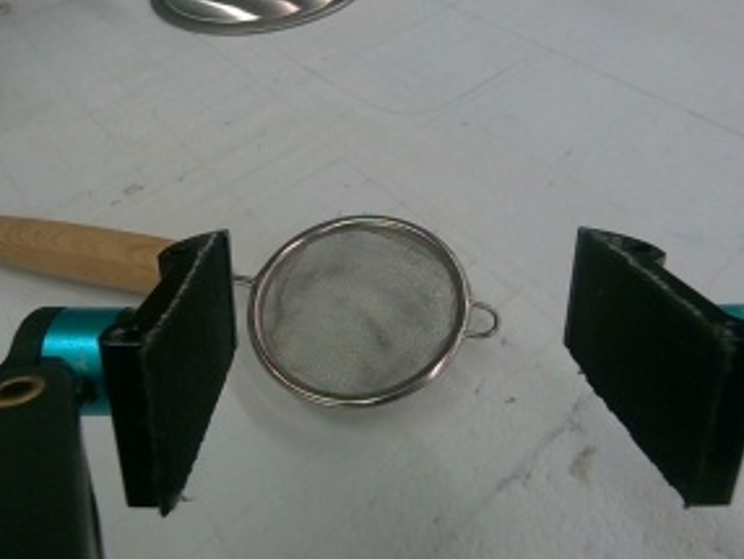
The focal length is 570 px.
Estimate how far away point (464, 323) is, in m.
0.168
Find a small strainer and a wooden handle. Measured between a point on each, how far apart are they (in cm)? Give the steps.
Small strainer: at (360, 305), depth: about 18.9 cm
Wooden handle: at (89, 253), depth: about 19.5 cm
Gap in the image plane: about 9.5 cm
Depth gap = 19.5 - 18.9 = 0.6 cm
Total distance = sqrt(gap in the image plane^2 + depth gap^2) = sqrt(9.5^2 + 0.6^2) = 9.5 cm
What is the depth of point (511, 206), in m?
0.219
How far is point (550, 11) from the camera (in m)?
0.316
